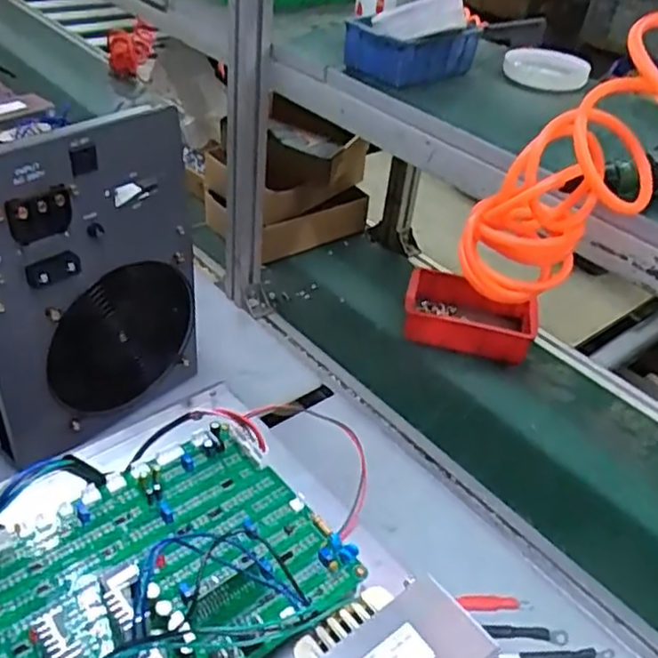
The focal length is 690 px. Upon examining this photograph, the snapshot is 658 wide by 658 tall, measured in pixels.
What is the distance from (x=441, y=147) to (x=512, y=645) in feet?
1.534

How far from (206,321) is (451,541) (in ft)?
1.501

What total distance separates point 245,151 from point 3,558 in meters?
0.681

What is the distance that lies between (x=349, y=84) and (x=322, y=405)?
0.412m

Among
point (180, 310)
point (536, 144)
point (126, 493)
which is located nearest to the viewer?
point (126, 493)

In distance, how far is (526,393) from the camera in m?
0.970

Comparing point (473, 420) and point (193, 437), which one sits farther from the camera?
point (473, 420)

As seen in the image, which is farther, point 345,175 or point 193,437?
point 345,175

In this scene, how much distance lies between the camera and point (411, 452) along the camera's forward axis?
87.8 centimetres

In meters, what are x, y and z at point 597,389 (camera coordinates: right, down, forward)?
(0.388, 0.087, 0.995)

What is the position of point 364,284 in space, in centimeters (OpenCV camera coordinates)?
(6.0, -7.5, 117.7)

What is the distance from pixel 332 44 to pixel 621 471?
2.126ft

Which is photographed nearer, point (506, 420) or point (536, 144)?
point (536, 144)

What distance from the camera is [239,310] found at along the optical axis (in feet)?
3.416

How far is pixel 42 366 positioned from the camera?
2.369 feet

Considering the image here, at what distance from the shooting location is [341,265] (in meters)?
1.194

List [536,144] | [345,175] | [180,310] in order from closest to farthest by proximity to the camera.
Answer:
[536,144] → [180,310] → [345,175]

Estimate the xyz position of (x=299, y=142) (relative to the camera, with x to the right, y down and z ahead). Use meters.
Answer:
(-0.051, -0.321, 1.185)

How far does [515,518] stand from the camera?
2.656 ft

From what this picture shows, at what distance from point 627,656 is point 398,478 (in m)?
0.300

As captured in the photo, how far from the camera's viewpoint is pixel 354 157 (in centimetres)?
116.2

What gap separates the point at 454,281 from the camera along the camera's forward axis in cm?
105.9

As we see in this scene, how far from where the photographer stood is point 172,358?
2.819 feet
